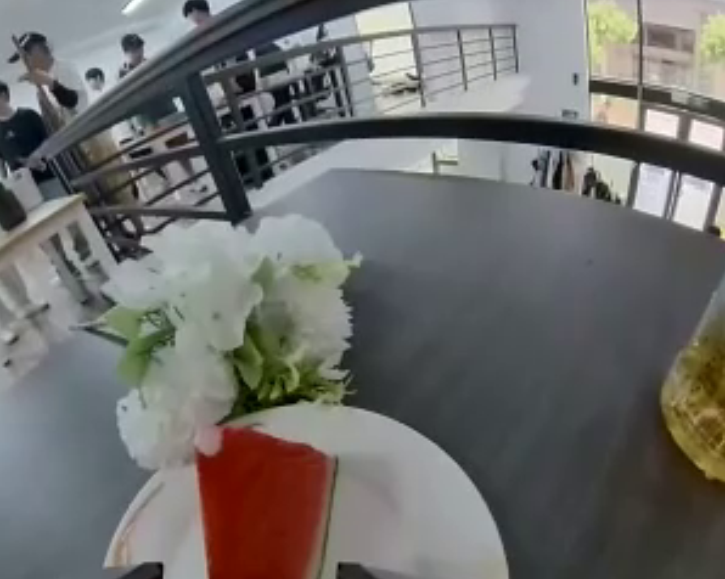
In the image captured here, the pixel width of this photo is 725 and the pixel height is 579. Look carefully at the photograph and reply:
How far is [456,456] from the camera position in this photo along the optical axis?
0.146 metres

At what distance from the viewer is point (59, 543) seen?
0.356ft

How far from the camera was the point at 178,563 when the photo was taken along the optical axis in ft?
0.342

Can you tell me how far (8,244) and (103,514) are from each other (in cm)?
137.9

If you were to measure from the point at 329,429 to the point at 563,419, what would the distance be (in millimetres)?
103

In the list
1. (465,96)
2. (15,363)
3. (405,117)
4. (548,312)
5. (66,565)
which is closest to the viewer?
(66,565)

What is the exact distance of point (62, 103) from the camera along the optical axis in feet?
5.814

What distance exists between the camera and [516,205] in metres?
0.340

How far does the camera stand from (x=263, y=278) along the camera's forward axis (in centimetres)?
17.1

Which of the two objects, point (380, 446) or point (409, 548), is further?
point (380, 446)

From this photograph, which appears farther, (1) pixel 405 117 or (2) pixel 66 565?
(1) pixel 405 117

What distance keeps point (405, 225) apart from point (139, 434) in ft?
0.877

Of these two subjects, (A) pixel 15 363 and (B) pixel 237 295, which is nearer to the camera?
(B) pixel 237 295

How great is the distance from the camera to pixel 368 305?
242 millimetres

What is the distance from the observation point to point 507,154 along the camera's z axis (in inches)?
265.21

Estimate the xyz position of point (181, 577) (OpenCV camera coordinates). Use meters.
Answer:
(-0.063, 0.108, 0.099)

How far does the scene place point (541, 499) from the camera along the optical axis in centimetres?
12.6

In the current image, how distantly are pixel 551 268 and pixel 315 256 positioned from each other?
156mm

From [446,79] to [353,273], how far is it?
17.723ft

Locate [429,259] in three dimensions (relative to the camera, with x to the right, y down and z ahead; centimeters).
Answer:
(4.8, -2.2, 28.0)

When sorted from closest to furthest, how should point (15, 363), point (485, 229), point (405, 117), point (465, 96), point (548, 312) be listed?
point (548, 312), point (485, 229), point (405, 117), point (15, 363), point (465, 96)

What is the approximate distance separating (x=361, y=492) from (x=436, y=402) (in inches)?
2.36

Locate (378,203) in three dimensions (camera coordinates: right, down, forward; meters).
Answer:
(0.017, -0.085, 0.382)
